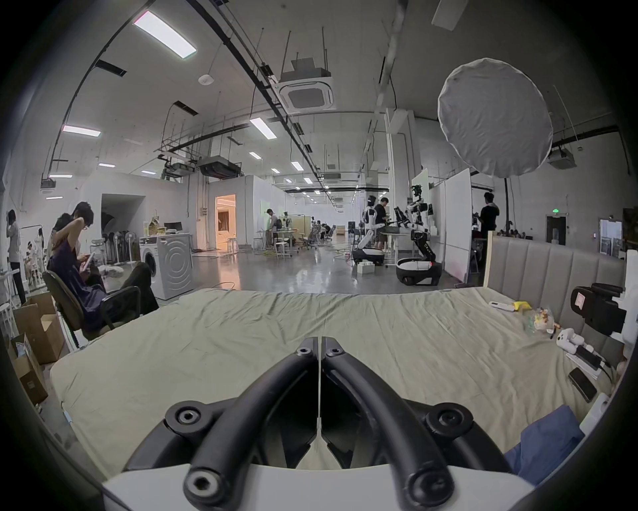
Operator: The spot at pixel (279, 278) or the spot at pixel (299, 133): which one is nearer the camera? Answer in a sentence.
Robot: Checking the spot at pixel (279, 278) against the spot at pixel (299, 133), the one with less depth is the spot at pixel (279, 278).
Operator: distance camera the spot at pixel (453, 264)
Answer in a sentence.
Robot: The depth of the spot at pixel (453, 264) is 2.72 meters.
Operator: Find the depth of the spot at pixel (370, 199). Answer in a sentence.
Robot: Looking through the camera, the spot at pixel (370, 199) is about 4.01 meters away.
